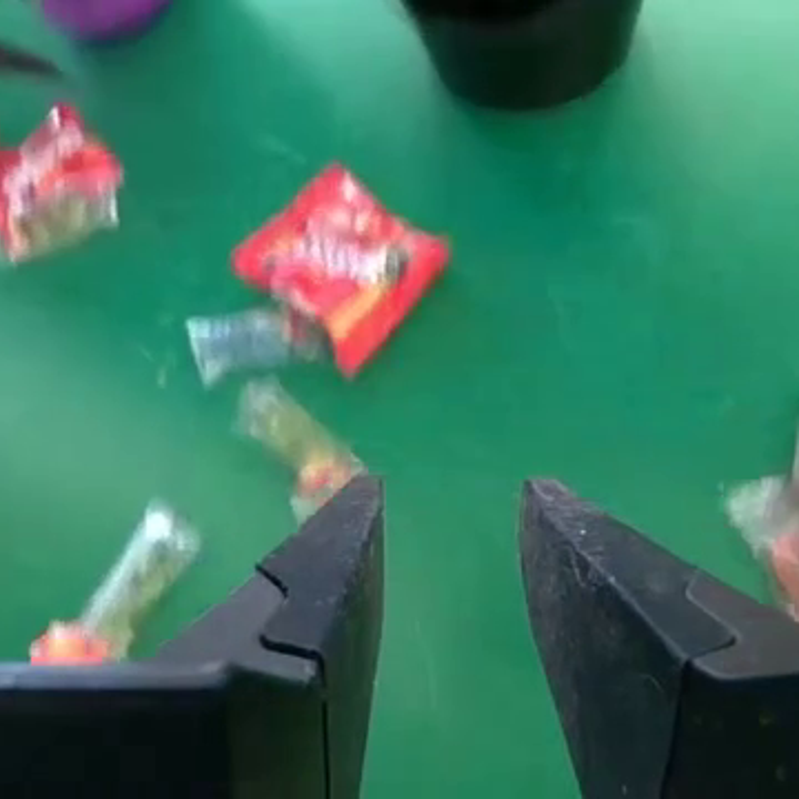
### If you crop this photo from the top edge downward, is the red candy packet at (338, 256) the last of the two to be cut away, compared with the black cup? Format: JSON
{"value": "yes"}

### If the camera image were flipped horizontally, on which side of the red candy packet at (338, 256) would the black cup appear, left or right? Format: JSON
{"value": "left"}

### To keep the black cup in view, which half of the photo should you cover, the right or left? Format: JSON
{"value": "left"}

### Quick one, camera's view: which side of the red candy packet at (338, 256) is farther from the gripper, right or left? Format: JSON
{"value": "left"}

